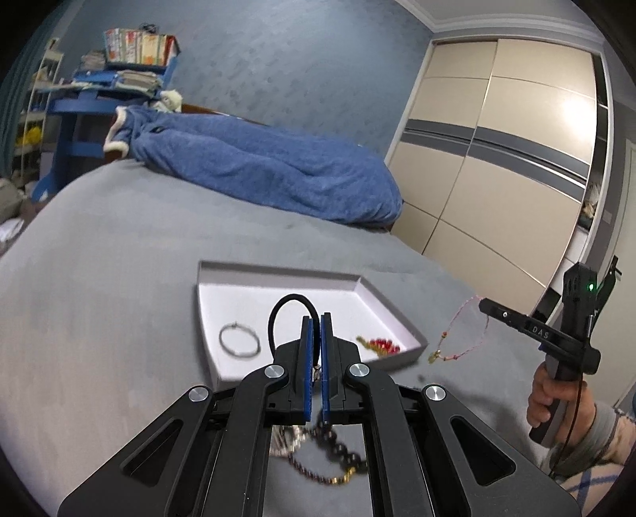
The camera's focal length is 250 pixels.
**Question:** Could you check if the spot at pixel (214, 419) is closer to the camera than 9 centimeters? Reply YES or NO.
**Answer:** YES

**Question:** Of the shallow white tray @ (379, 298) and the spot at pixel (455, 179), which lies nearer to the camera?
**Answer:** The shallow white tray @ (379, 298) is the nearer one.

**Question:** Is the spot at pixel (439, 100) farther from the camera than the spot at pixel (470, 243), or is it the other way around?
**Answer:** The spot at pixel (439, 100) is the farther one.

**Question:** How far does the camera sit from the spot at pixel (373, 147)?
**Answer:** 198 centimeters from the camera.

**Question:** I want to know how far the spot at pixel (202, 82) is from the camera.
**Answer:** I'd estimate 120 centimeters.

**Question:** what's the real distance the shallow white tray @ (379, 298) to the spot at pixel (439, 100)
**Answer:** Best guess: 207 centimeters.

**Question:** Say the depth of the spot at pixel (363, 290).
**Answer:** Somewhere near 45 centimeters.

